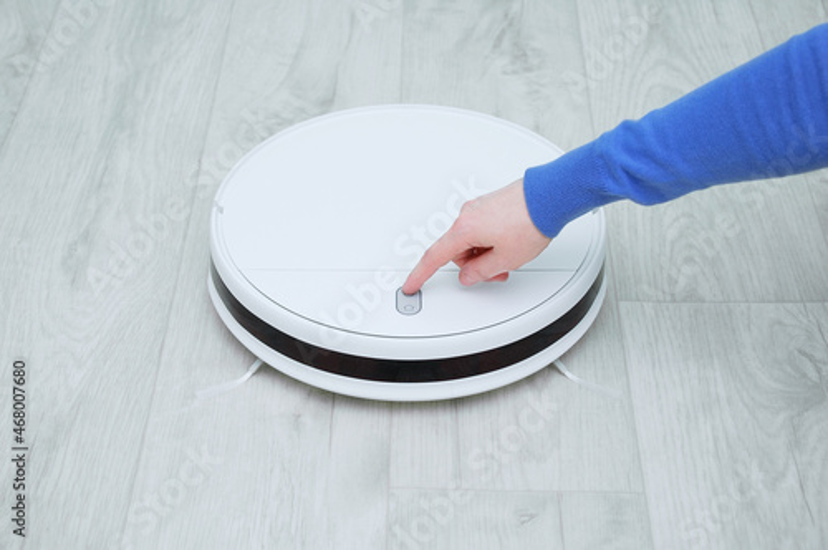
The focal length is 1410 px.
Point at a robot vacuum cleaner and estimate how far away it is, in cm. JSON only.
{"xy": [368, 241], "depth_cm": 125.6}
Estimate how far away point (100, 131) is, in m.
1.495
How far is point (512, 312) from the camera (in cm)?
120.8
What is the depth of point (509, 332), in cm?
119.7
